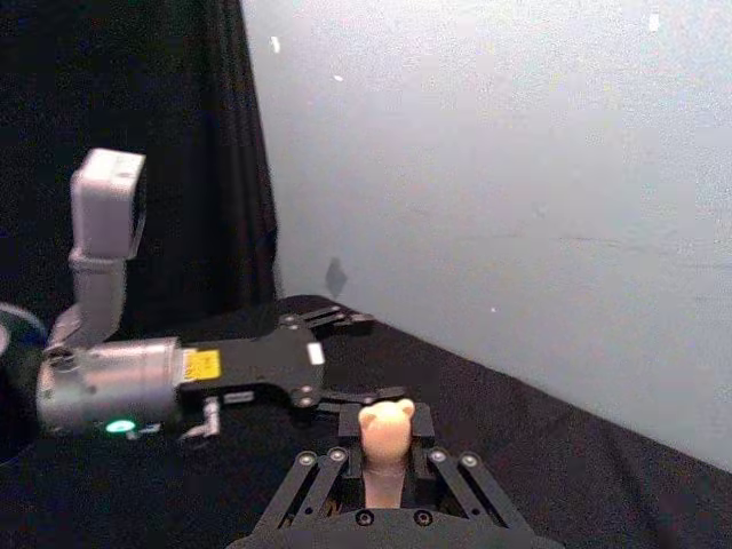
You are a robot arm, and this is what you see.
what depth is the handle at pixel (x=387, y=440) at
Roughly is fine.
The distance from the camera to the handle at pixel (x=387, y=440) comes out to 144 millimeters.
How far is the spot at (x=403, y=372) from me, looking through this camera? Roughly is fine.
Relative to the camera, the spot at (x=403, y=372) sits at a depth of 566 millimeters.
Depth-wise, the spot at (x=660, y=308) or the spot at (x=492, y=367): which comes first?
Of the two, the spot at (x=660, y=308) and the spot at (x=492, y=367), the one nearest the camera is the spot at (x=660, y=308).
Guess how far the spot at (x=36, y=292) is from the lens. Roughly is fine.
The spot at (x=36, y=292) appears at a camera distance of 808 millimeters.
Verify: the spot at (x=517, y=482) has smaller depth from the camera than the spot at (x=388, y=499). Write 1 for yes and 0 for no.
0
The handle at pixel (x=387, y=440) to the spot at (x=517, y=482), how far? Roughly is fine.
The segment joining the handle at pixel (x=387, y=440) and the spot at (x=517, y=482) has a length of 289 millimeters.
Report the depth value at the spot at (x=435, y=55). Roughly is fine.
The range from the camera to the spot at (x=435, y=55) is 529 millimeters.
